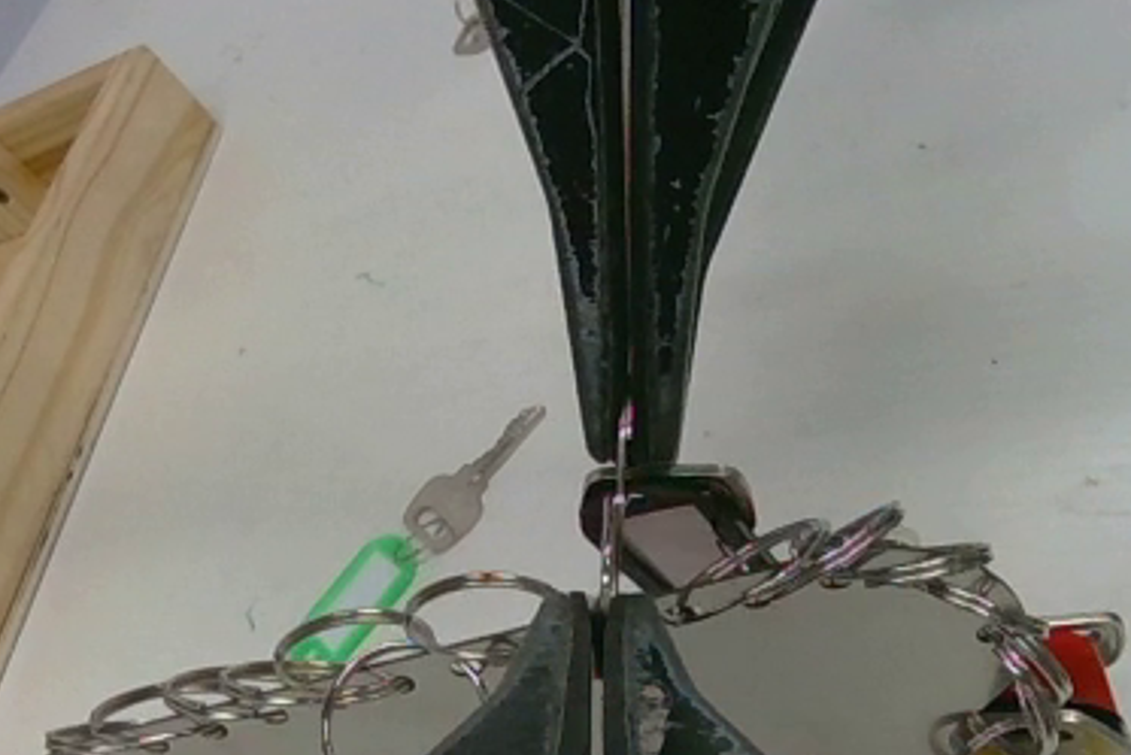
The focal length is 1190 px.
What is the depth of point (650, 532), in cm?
15.5
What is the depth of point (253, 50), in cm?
58.5
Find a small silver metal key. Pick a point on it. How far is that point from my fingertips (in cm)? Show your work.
Where the fingertips would meet: at (600, 618), depth ≈ 14.9 cm
Small silver metal key: at (450, 504), depth ≈ 34.4 cm
Forward = object depth - fingertip depth = 34.4 - 14.9 = 19.5 cm
Right of the fingertips ≈ -4.7 cm
Down from the fingertips ≈ -0.8 cm
Distance = √(forward² + right² + down²) = √(19.5² + (-4.7)² + (-0.8)²) = 20.1 cm
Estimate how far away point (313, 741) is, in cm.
16.8
